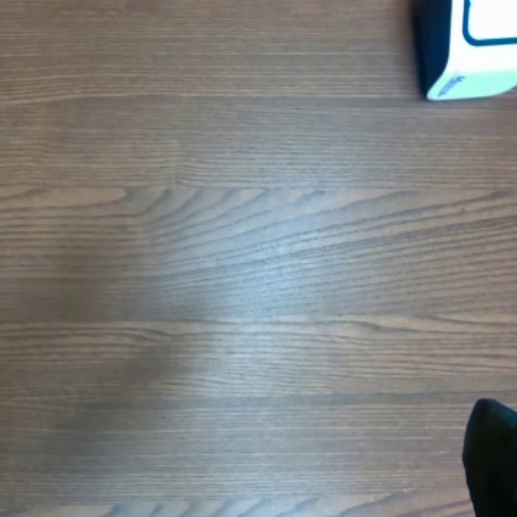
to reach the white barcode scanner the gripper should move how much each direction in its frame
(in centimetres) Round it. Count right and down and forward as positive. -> (23, -7, 37)
